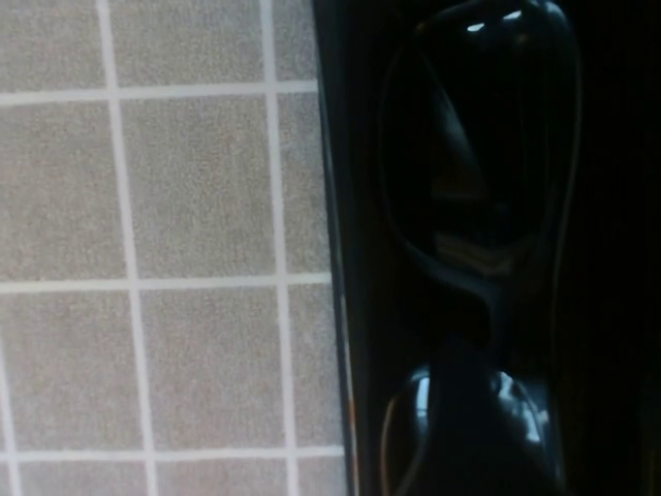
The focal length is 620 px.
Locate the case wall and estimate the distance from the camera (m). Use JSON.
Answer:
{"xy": [338, 259], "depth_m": 0.157}

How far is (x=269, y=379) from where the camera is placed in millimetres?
170

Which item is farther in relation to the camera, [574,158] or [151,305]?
[151,305]

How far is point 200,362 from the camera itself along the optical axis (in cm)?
17.0

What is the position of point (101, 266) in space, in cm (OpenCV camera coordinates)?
(-5.8, 0.3, 16.6)

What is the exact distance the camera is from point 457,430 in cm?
7.8

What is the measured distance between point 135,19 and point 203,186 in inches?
1.72

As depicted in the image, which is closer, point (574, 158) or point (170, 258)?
point (574, 158)

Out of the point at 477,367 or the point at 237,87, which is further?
the point at 237,87

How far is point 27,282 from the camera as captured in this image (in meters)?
0.167

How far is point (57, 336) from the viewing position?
17.0 cm

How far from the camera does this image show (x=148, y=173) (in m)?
0.161

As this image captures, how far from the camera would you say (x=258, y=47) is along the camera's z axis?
0.155 meters

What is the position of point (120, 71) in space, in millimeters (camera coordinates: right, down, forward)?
(-50, -46, 157)

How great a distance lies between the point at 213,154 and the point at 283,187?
2.0 cm

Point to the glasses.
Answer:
(476,155)

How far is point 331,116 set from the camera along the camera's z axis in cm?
14.7

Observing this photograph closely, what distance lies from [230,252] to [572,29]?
9.6cm

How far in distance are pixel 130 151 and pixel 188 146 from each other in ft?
0.049
